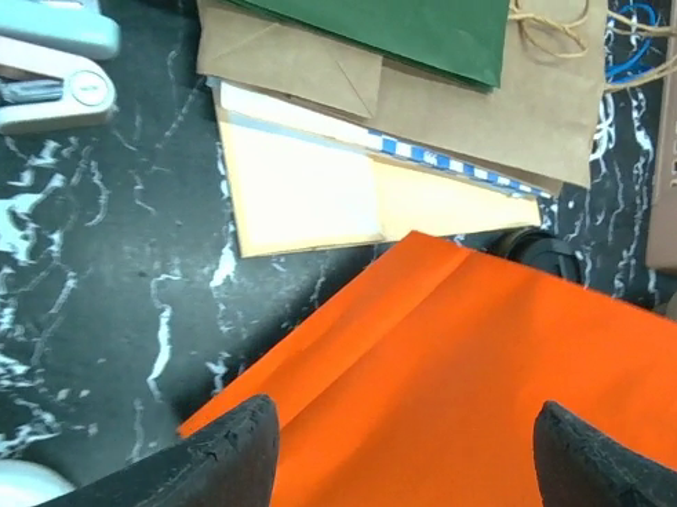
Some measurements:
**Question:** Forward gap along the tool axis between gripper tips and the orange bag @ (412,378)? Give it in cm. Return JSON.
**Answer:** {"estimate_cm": 10}

